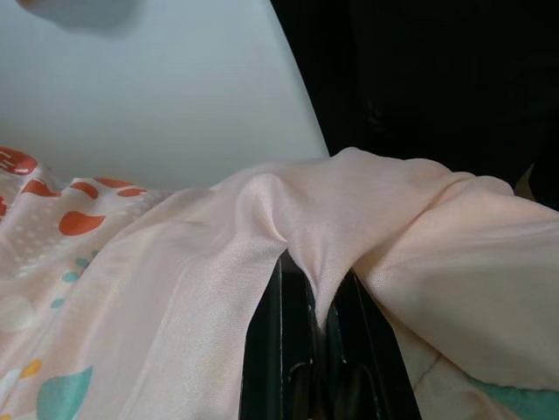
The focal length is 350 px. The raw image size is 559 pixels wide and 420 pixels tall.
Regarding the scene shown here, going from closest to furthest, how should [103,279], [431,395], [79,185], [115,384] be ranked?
1. [431,395]
2. [115,384]
3. [103,279]
4. [79,185]

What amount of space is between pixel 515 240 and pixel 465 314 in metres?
0.027

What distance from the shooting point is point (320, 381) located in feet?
0.233

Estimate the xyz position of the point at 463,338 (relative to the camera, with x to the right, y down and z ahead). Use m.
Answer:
(0.046, 0.033, 0.088)

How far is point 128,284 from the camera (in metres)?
0.147

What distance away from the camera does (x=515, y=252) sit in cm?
9.4

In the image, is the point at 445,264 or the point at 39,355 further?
the point at 39,355

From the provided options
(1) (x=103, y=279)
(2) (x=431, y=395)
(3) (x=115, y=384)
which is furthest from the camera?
(1) (x=103, y=279)

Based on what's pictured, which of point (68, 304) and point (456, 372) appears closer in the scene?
point (456, 372)

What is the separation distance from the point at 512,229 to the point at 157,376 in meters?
0.111

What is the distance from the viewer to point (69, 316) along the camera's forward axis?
0.142 meters

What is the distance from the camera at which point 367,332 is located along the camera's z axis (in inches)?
2.91

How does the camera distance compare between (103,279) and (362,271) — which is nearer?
(362,271)

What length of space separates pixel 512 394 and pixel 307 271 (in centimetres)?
5.7

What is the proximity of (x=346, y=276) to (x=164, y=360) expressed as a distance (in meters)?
0.063

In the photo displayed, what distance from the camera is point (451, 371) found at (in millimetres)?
91

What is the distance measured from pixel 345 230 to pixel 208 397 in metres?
0.054

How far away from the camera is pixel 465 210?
0.106m

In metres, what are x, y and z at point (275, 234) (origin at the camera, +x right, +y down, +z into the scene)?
(-0.001, 0.009, 0.111)

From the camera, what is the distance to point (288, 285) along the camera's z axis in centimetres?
8.1

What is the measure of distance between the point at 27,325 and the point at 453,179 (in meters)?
0.173

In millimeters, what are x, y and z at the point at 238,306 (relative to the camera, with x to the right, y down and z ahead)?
(-12, 28, 99)

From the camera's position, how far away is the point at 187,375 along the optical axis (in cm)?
9.7
